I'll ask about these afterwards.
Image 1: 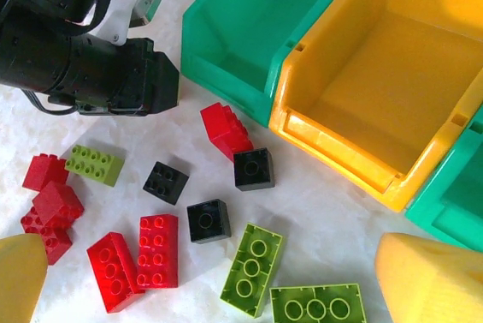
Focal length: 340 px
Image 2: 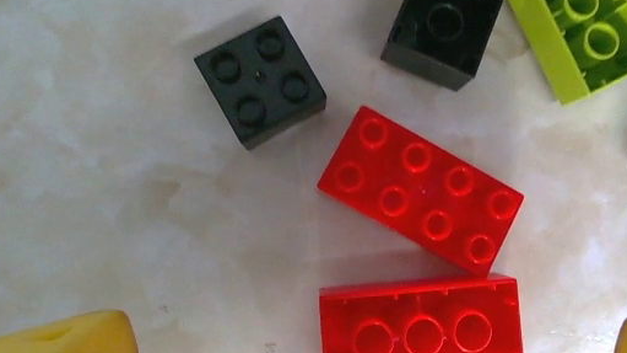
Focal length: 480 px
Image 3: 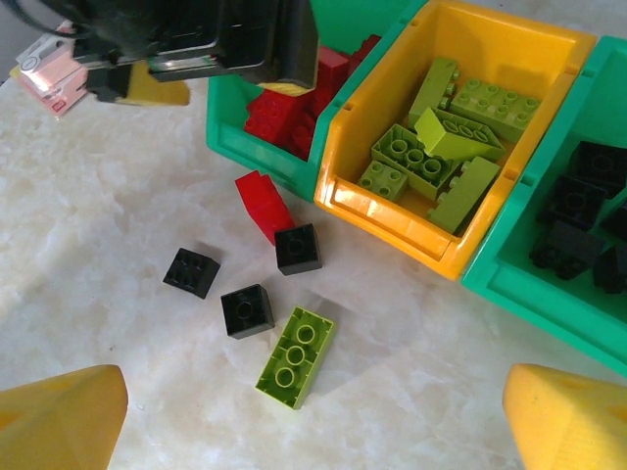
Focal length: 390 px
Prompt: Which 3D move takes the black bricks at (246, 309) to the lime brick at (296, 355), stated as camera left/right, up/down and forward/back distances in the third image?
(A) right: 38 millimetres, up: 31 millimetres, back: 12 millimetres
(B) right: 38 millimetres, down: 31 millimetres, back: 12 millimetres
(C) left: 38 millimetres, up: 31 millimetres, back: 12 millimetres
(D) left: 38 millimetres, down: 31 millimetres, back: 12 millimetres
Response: B

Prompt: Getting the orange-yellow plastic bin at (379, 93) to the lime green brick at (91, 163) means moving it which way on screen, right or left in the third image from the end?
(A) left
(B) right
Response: A

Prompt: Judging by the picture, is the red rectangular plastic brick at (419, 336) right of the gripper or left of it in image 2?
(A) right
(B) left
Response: A

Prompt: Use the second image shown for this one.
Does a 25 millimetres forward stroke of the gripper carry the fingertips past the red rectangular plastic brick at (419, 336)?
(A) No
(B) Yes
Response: A

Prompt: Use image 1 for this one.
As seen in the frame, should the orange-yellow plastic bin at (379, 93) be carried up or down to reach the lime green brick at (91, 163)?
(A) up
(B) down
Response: B

